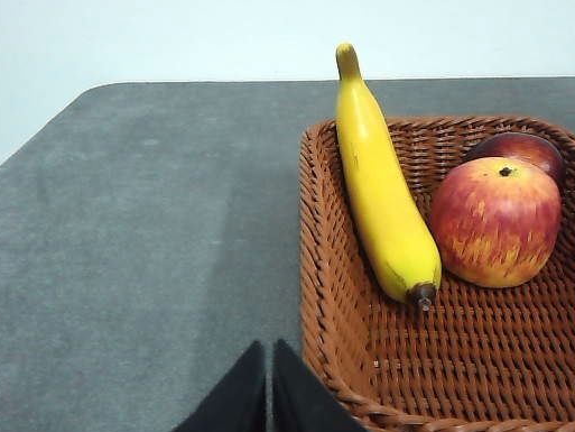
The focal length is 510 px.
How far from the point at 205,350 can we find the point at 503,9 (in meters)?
0.61

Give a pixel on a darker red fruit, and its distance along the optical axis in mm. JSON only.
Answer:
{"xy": [520, 147], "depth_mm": 336}

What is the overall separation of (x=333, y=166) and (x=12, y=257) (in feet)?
0.77

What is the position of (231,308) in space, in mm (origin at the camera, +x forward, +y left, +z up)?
(304, 34, -56)

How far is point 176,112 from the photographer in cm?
61.2

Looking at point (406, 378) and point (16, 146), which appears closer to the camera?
point (406, 378)

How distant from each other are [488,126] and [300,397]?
1.181ft

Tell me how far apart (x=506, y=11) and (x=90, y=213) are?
1.879ft

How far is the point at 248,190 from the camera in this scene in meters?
0.43

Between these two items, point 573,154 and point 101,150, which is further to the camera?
point 101,150

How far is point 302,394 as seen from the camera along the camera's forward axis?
3.63 inches

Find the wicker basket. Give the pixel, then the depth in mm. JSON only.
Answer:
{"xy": [350, 389], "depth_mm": 184}

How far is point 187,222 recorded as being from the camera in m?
0.39

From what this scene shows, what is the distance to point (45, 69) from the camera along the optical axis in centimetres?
69.8

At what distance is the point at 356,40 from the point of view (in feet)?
2.24

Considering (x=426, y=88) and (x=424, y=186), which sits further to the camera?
(x=426, y=88)

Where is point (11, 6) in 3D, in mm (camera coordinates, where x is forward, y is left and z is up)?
(662, 358, 273)

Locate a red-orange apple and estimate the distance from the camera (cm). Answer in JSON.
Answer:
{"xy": [494, 218], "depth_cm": 27.9}

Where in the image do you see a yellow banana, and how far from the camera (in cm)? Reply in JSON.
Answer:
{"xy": [385, 200], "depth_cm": 31.5}

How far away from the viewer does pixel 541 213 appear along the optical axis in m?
0.28

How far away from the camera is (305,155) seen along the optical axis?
0.35 m
